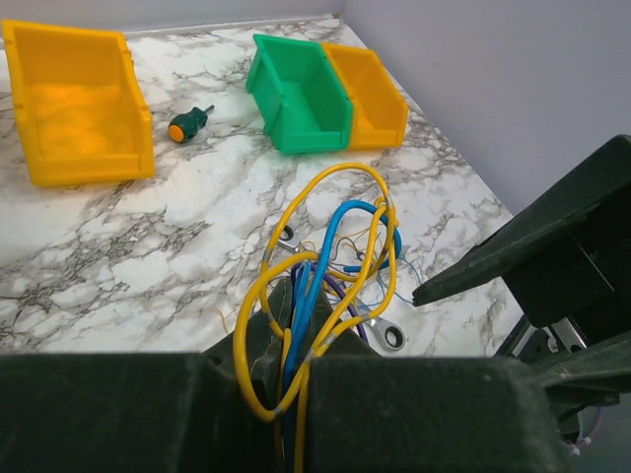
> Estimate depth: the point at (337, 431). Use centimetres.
2.9 cm
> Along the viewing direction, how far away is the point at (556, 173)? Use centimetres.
71.2 cm
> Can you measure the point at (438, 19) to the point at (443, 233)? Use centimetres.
42.9 cm
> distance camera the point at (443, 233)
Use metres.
0.663 m
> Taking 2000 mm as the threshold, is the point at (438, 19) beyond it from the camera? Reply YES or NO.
NO
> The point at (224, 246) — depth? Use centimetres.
47.8 cm
